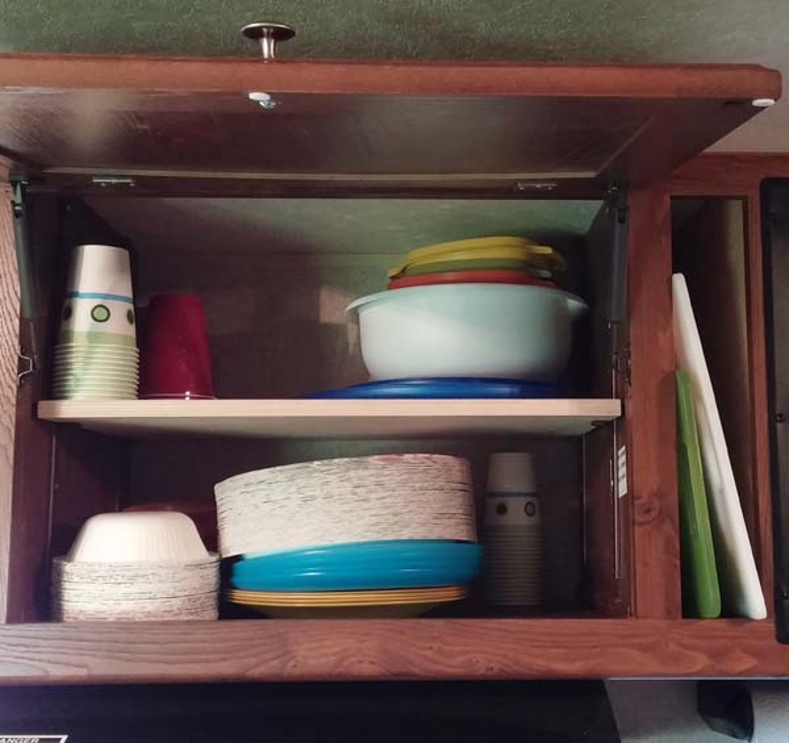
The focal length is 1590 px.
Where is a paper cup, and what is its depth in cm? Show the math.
Location: (100, 272)
Opposite edges: (70, 268), (130, 278)
Size in the image = √((130 − 70)² + (278 − 268)²) = 61 px
Real size ≈ 6.3 cm
Depth = focal length × real size ÷ size in the image = 1590 × 6.3 ÷ 61 = 164.2 cm
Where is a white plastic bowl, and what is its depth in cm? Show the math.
Location: (467, 332)
Opposite edges: (362, 332), (570, 329)
Size in the image = √((570 − 362)² + (332 − 329)²) = 208 px
Real size ≈ 21.5 cm
Depth = focal length × real size ÷ size in the image = 1590 × 21.5 ÷ 208 = 164.4 cm
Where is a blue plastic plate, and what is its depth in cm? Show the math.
Location: (442, 388)
Opposite edges: (308, 396), (560, 388)
Size in the image = √((560 − 308)² + (396 − 388)²) = 252 px
Real size ≈ 25.9 cm
Depth = focal length × real size ÷ size in the image = 1590 × 25.9 ÷ 252 = 163.4 cm
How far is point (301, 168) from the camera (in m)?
1.594
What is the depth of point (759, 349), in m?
1.614
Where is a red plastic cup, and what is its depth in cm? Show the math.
Location: (175, 350)
Opposite edges: (175, 295), (176, 399)
Size in the image = √((176 − 175)² + (399 − 295)²) = 104 px
Real size ≈ 11.5 cm
Depth = focal length × real size ÷ size in the image = 1590 × 11.5 ÷ 104 = 175.8 cm
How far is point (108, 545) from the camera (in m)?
1.578
